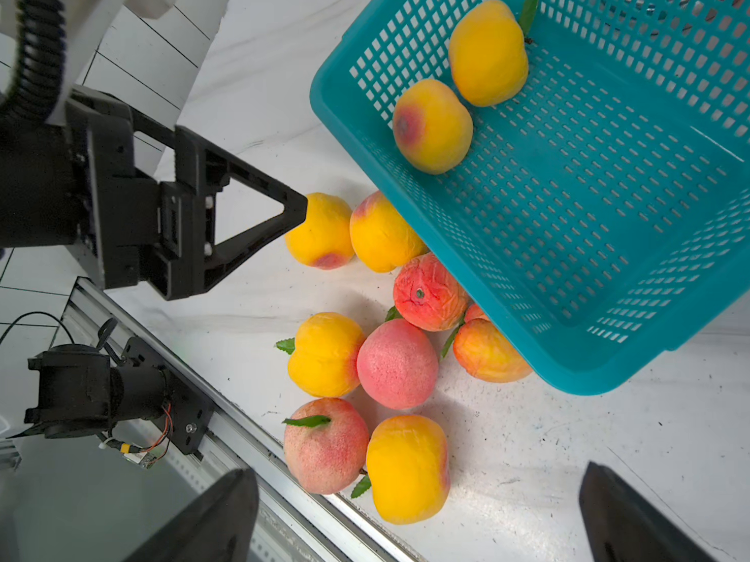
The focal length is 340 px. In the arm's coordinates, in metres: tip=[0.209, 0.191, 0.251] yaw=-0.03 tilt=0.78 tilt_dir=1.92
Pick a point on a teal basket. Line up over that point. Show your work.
Teal basket: at (708, 117)
Going straight down, the gripper lands at: (508, 418)
Gap right in the picture ≈ 0.174 m
Gap up in the picture ≈ 0.227 m
Picture right, in the arm's axes = (cos(yaw), sin(yaw)) = (cos(-0.03), sin(-0.03)) = (1.000, -0.030)
Picture up, in the arm's axes = (-sin(yaw), cos(yaw)) = (0.030, 1.000)
Move = gap right × picture right + gap up × picture up = 0.174 × (1.000, -0.030) + 0.227 × (0.030, 1.000) = (0.181, 0.222) m
Target = tip + move = (0.209, 0.191) + (0.181, 0.222) = (0.390, 0.413) m
Length of the move = √(0.181² + 0.222²) = 0.286 m
Lined up to begin with (within 0.02 m)? 0.286 ≥ 0.02, so no
